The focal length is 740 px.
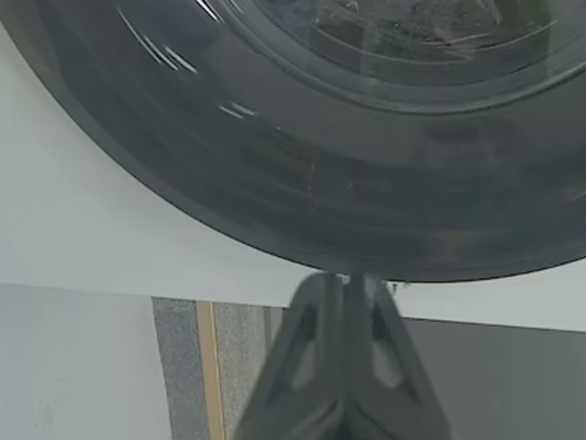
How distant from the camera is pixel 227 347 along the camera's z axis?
1479mm

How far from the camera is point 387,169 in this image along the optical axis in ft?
1.402

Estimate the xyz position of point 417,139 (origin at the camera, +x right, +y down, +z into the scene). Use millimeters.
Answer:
(74, -46, 423)

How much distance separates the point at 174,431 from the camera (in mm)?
1548

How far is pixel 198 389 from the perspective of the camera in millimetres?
1482

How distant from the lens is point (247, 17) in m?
0.442

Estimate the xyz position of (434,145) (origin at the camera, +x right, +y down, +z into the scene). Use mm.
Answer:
(84, -43, 421)

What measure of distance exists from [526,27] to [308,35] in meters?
0.131

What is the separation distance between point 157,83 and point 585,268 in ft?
0.956

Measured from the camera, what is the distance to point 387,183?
427mm

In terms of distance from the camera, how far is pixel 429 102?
42.8 cm

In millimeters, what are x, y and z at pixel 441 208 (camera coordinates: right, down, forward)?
(88, -6, 421)

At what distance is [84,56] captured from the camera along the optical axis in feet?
1.372

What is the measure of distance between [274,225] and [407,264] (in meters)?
0.084

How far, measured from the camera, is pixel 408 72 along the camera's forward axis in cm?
43.6
